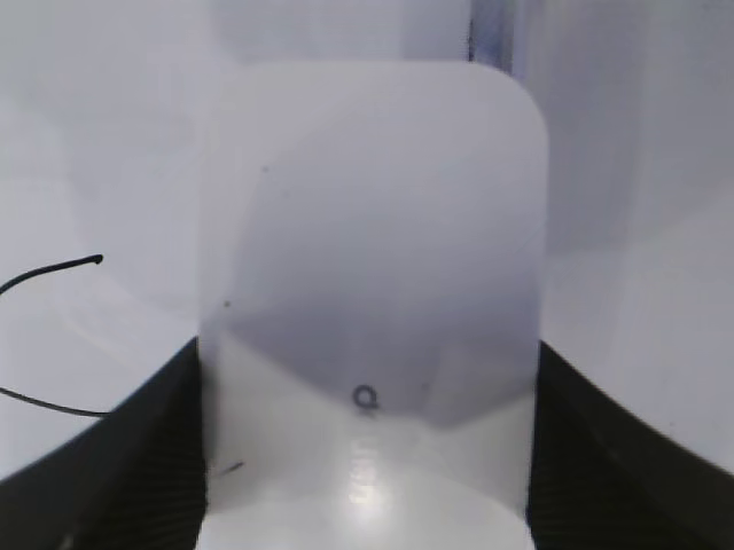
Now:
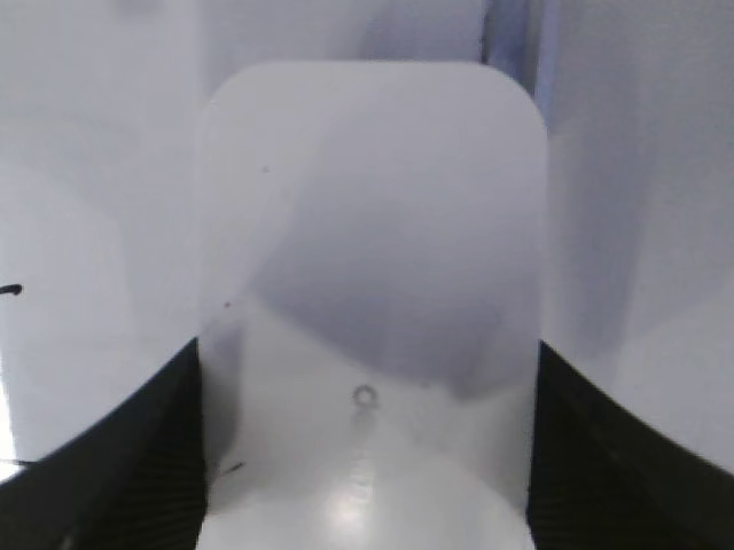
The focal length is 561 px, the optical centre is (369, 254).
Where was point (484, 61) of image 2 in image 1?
[471, 58]
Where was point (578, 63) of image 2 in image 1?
[541, 57]
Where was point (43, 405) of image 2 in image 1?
[117, 359]
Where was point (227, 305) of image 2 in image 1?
moved
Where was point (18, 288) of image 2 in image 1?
[99, 258]
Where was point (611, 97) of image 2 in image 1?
[569, 83]
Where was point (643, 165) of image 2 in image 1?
[598, 136]
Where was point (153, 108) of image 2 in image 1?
[211, 104]
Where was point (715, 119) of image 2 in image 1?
[651, 97]
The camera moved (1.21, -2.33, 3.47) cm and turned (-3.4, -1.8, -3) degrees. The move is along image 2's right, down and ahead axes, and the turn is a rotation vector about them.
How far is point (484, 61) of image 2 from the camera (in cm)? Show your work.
Match in image 1: (471, 58)
Lens distortion: small
With the camera's turn undone = (471, 58) rotated by (3.4, 1.8, 3) degrees = (503, 25)
Parallax in y = 25 - 61 = -36 px
Pixels from centre = 25 - 254 = -229 px
Depth = (focal length × move down - pixels from centre × move ahead) / parallax = (561 × (-2.33) - (-229) × 3.47) / (-36) = (-1307.13 - (-794.63)) / (-36) = -512.5 / (-36) = 14.2 cm
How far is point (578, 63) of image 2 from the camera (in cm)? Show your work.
Match in image 1: (541, 57)
Lens distortion: small
With the camera's turn undone = (541, 57) rotated by (3.4, 1.8, 3) degrees = (576, 27)
Parallax in y = 27 - 63 = -36 px
Pixels from centre = 27 - 254 = -227 px
Depth = (focal length × move down - pixels from centre × move ahead) / parallax = (561 × (-2.33) - (-227) × 3.47) / (-36) = (-1307.13 - (-787.69)) / (-36) = -519.44 / (-36) = 14.4 cm
